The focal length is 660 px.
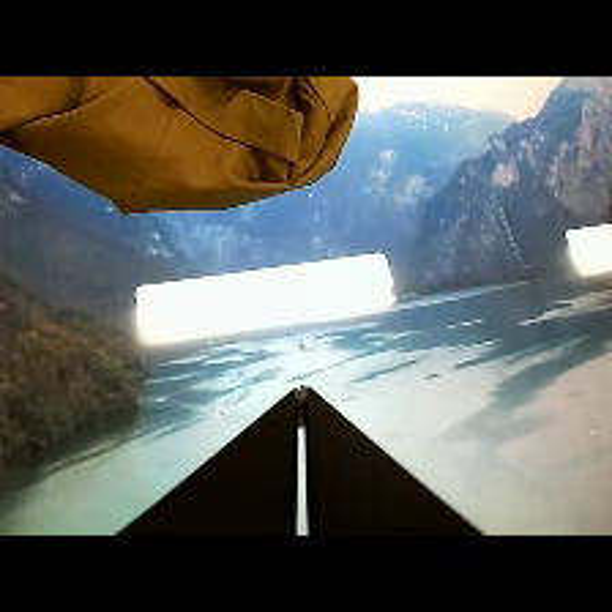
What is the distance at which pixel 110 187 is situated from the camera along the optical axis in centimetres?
54.6

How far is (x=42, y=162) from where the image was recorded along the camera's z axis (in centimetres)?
55.7

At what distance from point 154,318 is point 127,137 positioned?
14.8 centimetres

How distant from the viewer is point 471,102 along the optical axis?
26.69 inches

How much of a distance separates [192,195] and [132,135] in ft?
0.221

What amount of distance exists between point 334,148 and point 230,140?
0.099 meters

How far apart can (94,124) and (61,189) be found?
0.068m

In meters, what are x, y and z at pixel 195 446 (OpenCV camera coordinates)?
(-0.069, 0.100, 0.506)

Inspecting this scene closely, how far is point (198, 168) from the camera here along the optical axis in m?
0.547

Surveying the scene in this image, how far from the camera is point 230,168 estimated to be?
558 mm

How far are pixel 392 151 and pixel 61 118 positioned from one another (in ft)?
1.009

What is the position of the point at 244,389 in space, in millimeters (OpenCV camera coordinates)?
(-33, 59, 534)

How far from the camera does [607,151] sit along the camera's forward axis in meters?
0.699

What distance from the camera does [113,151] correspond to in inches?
20.90

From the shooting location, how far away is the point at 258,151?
572 millimetres

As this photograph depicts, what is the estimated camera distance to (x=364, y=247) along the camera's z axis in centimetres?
61.2

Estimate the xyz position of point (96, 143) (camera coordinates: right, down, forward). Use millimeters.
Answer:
(-152, -139, 528)

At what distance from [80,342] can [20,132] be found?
0.563ft
